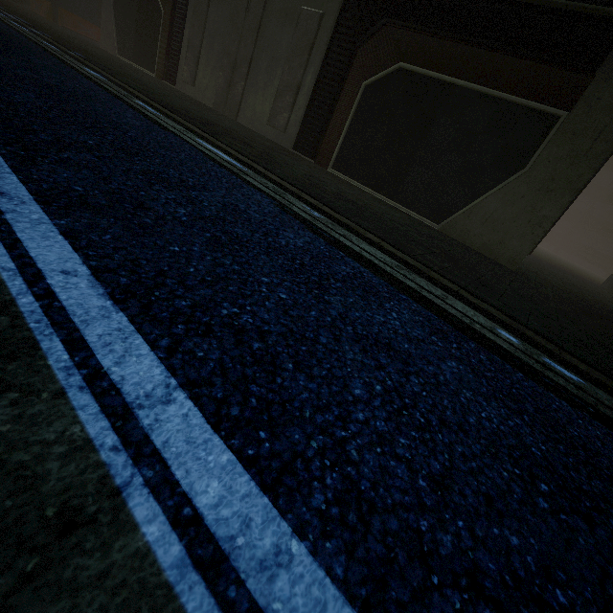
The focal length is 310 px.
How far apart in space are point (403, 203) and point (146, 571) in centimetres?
954

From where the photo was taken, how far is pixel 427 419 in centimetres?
158

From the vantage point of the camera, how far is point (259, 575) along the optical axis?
0.79 m

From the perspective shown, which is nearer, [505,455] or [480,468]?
[480,468]

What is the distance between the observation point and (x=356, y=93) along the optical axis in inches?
360

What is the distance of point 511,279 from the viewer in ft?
20.7

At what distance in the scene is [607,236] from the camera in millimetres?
34469

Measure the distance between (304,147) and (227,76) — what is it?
15.6ft

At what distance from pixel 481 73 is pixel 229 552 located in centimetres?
997

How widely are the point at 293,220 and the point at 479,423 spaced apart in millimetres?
2819

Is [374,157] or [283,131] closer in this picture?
[374,157]

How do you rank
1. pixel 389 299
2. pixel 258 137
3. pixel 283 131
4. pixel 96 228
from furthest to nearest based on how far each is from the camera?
pixel 283 131, pixel 258 137, pixel 389 299, pixel 96 228

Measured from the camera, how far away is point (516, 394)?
7.26ft

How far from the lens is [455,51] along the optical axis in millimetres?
7520

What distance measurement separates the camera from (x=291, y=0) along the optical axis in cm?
988

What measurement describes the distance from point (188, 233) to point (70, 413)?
5.27 ft

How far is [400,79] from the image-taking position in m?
8.41

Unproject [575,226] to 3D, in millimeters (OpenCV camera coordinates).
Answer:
(32049, -9541, 36562)

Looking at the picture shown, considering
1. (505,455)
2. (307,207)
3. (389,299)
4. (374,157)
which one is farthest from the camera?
(374,157)

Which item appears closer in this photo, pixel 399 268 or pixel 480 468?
pixel 480 468

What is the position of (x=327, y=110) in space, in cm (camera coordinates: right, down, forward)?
(66, -631, 987)

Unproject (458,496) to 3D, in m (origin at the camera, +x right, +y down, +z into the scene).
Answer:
(0.62, 0.77, 1.25)

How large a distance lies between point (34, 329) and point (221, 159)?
4.65m
